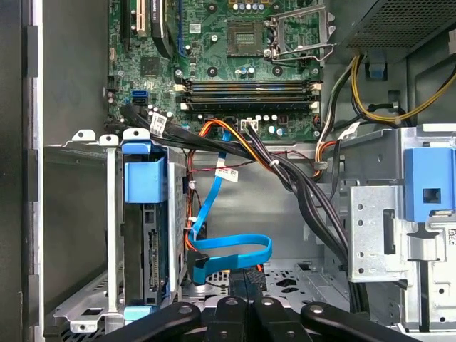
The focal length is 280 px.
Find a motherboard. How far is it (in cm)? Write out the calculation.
Pixel: (194, 62)
Opposite edges: (109, 71), (322, 71)
Size in the image = 322 − 109 = 213 px
Actual size ≈ 24.6 cm
Depth = focal length × actual size / size in the image = 280 × 24.6 / 213 = 32.3 cm
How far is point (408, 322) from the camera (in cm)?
17.9
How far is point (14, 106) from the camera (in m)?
0.17
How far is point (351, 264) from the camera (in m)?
0.18
